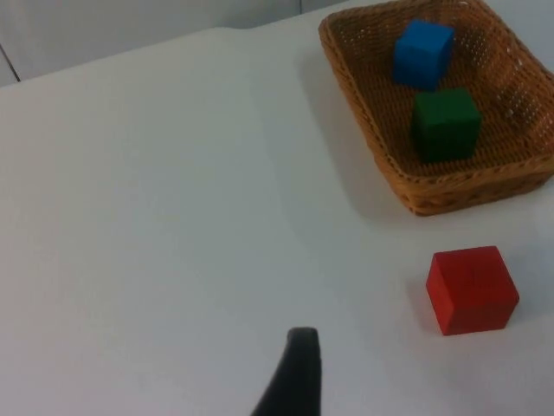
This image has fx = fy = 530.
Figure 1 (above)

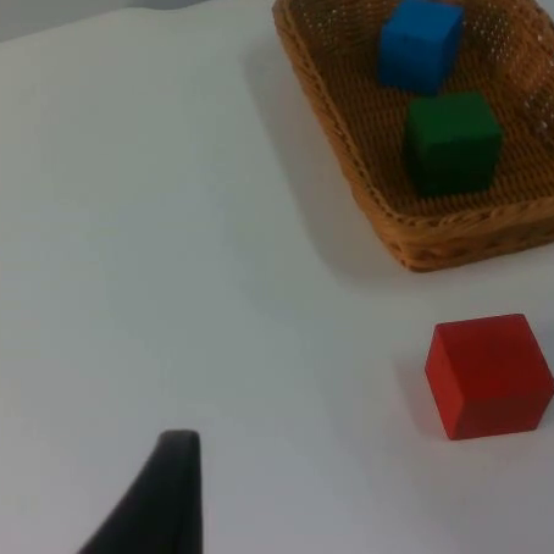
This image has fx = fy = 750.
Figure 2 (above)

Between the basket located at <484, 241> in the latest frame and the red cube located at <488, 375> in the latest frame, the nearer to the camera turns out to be the red cube.
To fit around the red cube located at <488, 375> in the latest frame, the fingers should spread 6.6 cm.
